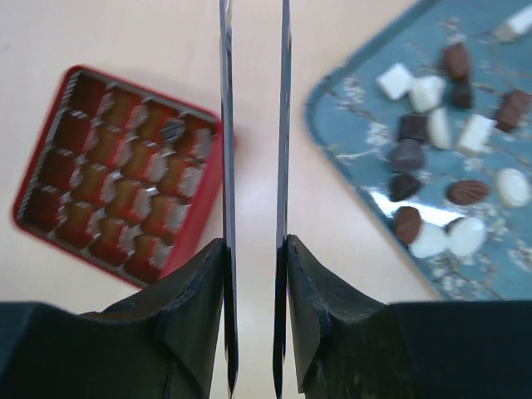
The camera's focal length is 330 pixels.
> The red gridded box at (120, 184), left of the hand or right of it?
Left, that's it.
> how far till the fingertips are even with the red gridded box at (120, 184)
Around 15.0 centimeters to go.
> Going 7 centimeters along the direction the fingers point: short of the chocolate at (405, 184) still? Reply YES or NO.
YES
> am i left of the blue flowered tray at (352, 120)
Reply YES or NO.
YES
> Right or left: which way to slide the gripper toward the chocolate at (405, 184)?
Pretty sure it's right.
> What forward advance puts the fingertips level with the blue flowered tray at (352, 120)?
Approx. 19.8 centimeters.
